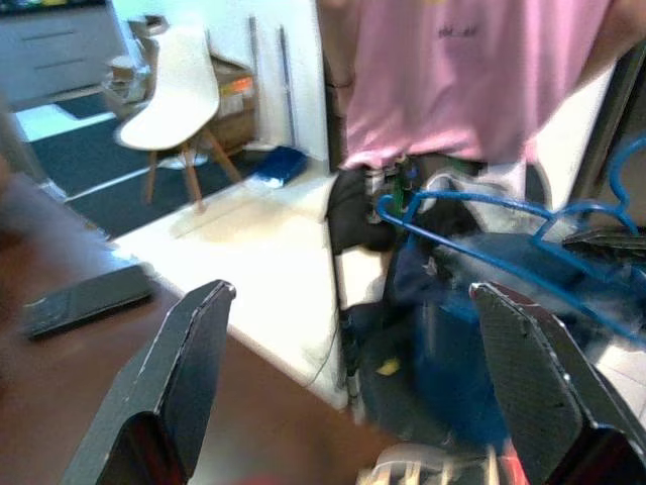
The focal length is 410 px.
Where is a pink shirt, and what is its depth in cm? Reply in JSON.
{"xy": [460, 78], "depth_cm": 61.3}
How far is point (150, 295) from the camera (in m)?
0.515
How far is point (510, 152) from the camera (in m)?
0.714
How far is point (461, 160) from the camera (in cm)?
72.2
